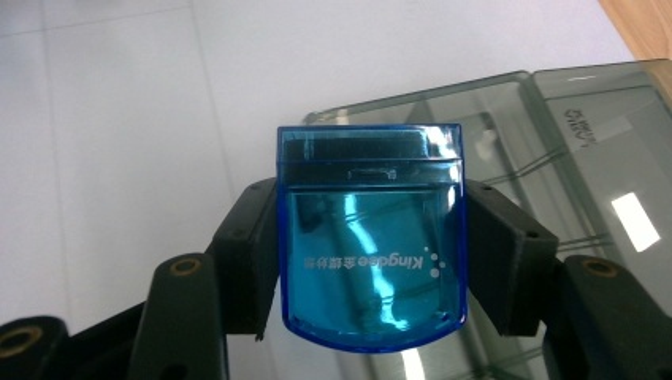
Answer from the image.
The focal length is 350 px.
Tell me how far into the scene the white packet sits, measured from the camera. I can't see the white packet here.
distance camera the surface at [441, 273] Looks like 7.9 cm.
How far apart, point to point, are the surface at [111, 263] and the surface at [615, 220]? I'd say 29.0 cm.
